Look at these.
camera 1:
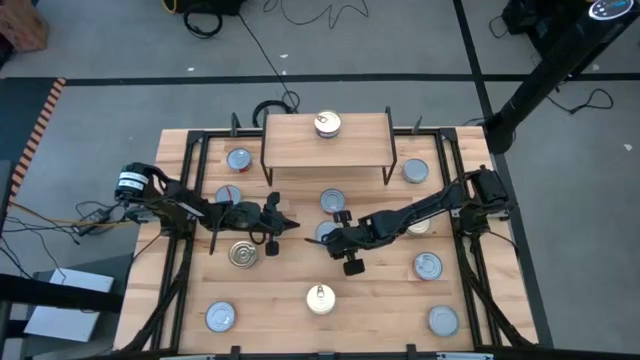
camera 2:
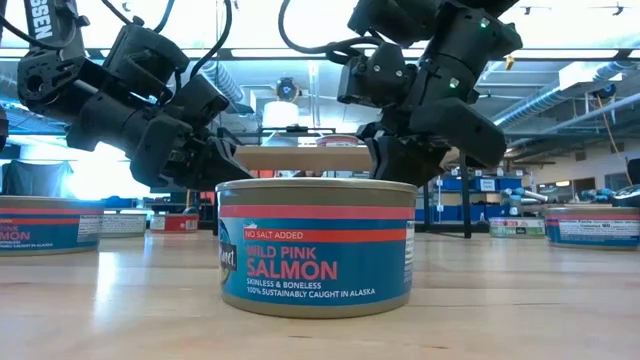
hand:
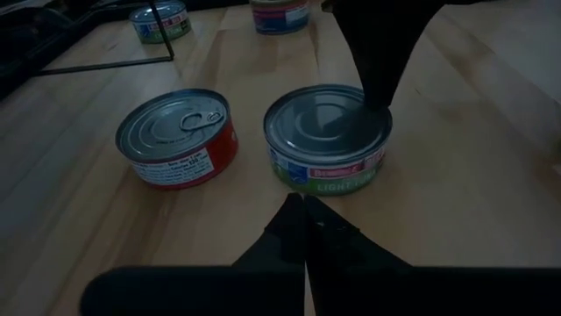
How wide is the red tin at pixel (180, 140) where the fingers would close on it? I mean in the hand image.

8cm.

